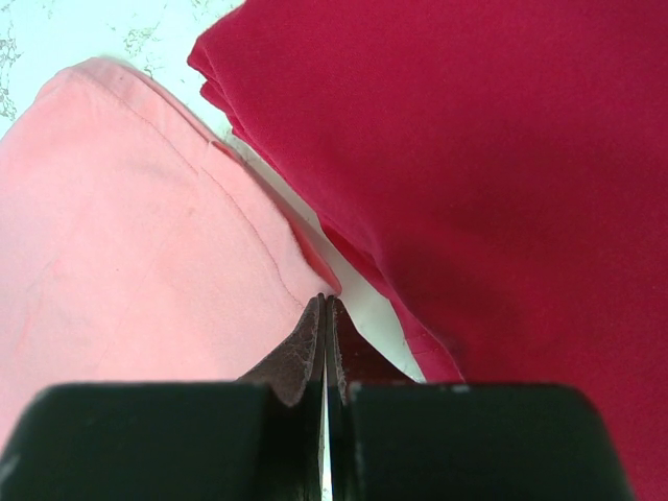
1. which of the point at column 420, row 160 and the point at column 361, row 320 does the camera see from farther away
the point at column 361, row 320
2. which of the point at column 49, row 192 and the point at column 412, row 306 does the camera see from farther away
the point at column 49, row 192
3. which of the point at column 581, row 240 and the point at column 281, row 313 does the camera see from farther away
the point at column 281, row 313
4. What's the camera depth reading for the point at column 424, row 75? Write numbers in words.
five inches
